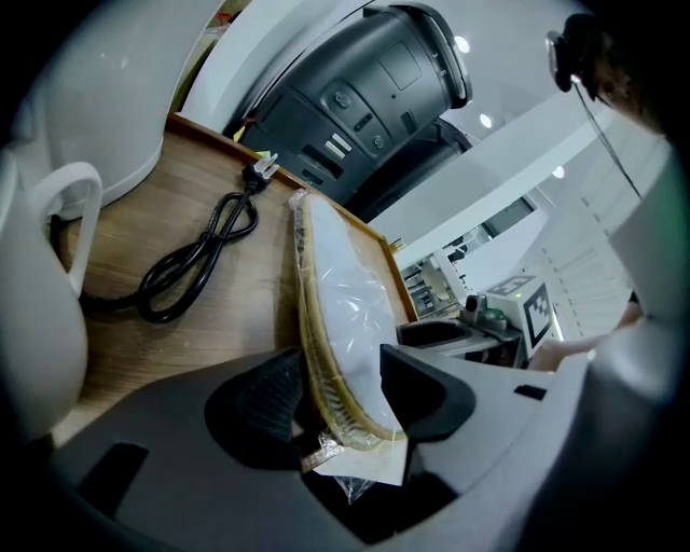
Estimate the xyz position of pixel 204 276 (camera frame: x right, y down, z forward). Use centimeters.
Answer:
(-8.1, 0.3, 7.8)

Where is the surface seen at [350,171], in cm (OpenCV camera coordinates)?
(3.4, -44.6, 66.1)

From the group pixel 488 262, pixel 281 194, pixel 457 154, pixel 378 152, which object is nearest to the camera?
pixel 281 194

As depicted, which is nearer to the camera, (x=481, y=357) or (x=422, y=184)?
(x=481, y=357)

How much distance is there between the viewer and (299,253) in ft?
0.403

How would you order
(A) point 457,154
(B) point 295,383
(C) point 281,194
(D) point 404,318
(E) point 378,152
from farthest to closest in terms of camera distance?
(A) point 457,154 → (E) point 378,152 → (D) point 404,318 → (C) point 281,194 → (B) point 295,383

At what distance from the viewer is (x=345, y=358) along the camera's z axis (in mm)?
93

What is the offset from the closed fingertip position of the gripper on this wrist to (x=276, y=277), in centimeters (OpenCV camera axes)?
(-6.7, -4.8, 2.7)

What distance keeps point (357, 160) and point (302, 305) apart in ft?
2.358

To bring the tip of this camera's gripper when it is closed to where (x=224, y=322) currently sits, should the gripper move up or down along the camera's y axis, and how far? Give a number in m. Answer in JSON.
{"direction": "up", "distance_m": 0.020}

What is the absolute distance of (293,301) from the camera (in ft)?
0.456

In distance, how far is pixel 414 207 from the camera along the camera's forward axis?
2.195 feet

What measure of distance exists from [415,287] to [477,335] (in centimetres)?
126.0

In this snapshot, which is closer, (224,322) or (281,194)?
(224,322)

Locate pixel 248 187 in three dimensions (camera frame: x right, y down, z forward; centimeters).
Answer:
(-9.3, -8.3, 13.5)

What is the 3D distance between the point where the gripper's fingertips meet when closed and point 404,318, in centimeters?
20.8

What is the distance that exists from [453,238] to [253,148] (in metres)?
0.931

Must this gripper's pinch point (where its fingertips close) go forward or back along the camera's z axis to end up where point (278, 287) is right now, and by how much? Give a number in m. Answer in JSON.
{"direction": "forward", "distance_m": 0.024}

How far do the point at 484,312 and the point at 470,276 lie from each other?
4.638 m

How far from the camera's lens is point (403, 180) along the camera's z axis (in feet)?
2.861

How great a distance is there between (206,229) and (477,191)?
79.0 cm

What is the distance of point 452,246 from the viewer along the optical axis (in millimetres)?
1059

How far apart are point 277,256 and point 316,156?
61.6 cm

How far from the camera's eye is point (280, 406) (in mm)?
64

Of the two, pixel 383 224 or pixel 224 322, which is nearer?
pixel 224 322

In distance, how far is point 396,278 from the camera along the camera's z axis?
331 millimetres

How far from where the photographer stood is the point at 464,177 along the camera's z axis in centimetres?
53.2
